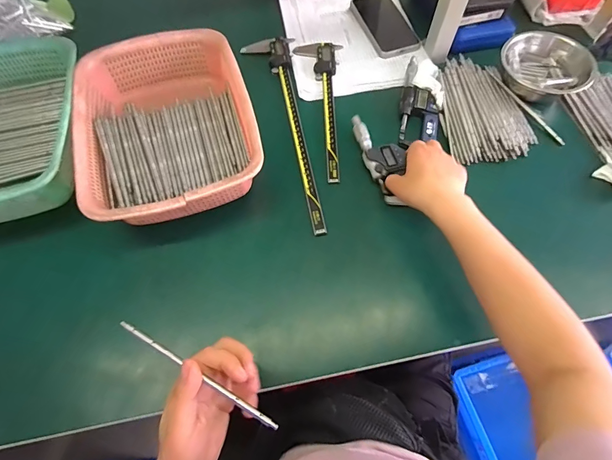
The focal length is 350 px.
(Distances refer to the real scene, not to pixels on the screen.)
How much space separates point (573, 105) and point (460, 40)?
0.196 meters

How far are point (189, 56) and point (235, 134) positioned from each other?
7.02 inches

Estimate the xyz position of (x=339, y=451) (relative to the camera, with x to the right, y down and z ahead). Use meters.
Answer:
(0.038, 0.251, 0.400)

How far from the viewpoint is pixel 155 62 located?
21.14 inches

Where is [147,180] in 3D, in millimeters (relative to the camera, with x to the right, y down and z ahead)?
(-191, -60, 426)

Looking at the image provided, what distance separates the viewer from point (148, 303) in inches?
17.09

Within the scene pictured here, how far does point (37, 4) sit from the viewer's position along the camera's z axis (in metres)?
0.647

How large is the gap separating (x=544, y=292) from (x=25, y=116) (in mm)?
687

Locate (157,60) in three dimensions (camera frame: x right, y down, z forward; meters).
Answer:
(-0.226, -0.257, 0.536)

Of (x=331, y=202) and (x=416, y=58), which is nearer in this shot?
(x=331, y=202)

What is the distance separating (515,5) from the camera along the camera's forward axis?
0.662 meters

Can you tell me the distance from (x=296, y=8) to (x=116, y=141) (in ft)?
1.380

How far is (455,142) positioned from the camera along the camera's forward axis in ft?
1.646

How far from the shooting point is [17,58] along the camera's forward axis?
0.519 meters

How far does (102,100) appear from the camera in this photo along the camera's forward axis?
512mm

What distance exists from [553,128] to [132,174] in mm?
594

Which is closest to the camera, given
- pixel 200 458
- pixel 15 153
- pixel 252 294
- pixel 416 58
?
pixel 200 458

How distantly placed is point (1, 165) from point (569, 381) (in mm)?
680

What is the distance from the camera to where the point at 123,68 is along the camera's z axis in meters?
0.529

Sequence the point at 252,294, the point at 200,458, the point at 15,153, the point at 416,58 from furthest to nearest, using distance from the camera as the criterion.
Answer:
the point at 416,58 → the point at 15,153 → the point at 252,294 → the point at 200,458

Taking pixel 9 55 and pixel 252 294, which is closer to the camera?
pixel 252 294

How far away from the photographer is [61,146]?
0.422 metres
